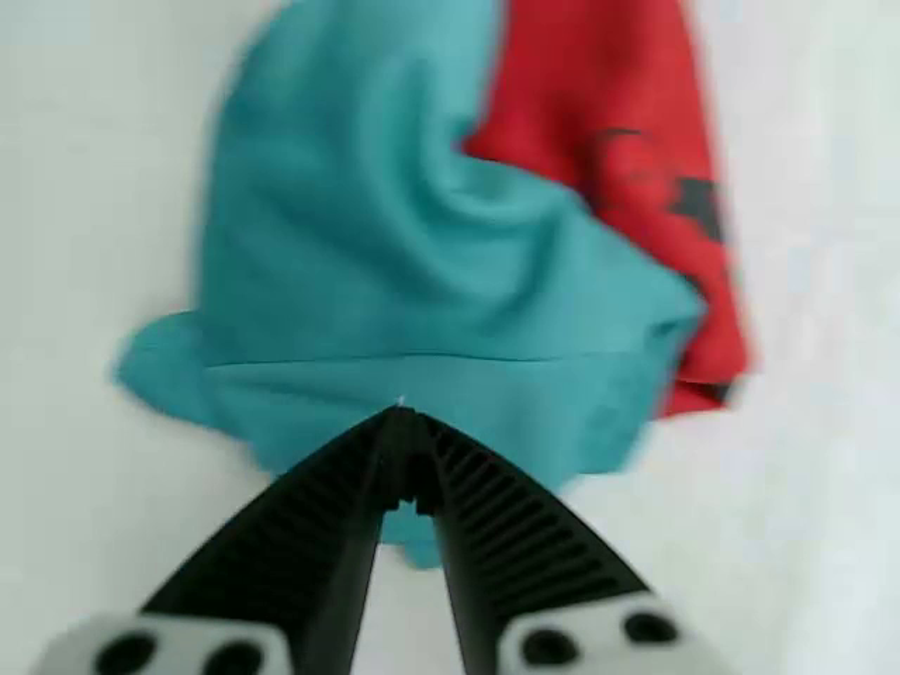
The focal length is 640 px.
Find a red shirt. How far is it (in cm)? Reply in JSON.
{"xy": [603, 141], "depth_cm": 19.3}
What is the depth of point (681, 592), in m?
0.20
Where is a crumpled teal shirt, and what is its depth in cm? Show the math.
Position in the image: (409, 269)
Edges: (209, 166), (678, 353)
Span in the image = √((678 − 209)² + (353 − 166)²) = 505 px
Actual span ≈ 16.8 cm
Distance from the camera = focal length × actual span / span in the image = 640 × 16.8 / 505 = 21.3 cm
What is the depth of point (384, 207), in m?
0.19
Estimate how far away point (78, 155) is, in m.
0.25
